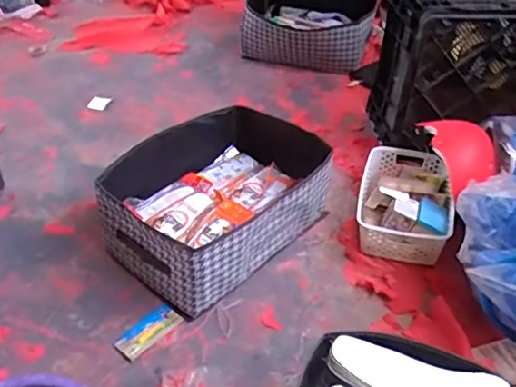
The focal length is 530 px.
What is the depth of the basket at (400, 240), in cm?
120.7
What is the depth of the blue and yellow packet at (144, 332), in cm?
97.4
